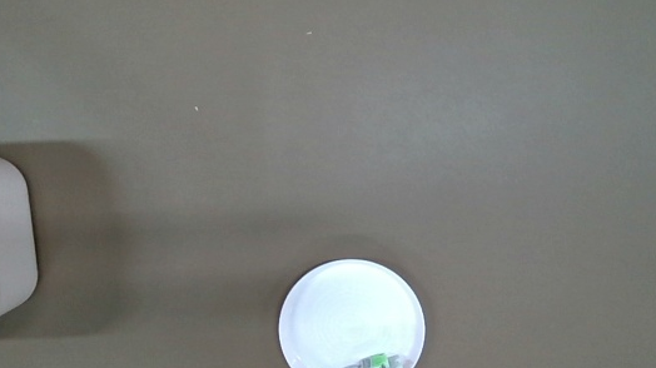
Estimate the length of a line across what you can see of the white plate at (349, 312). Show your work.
True span ≈ 18.3 cm
Opposite edges: (279, 329), (423, 329)
Apparent span = 423 - 279 = 144 px
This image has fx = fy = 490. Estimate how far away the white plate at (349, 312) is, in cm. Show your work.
Depth = focal length × true span / apparent span = 490 × 18.3 / 144 = 62.3 cm
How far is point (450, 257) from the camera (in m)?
0.61
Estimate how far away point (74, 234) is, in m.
0.63
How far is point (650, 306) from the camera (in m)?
0.61
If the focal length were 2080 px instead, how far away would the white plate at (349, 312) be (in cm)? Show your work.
Depth = focal length × true span / apparent span = 2080 × 18.3 / 144 = 264.3 cm
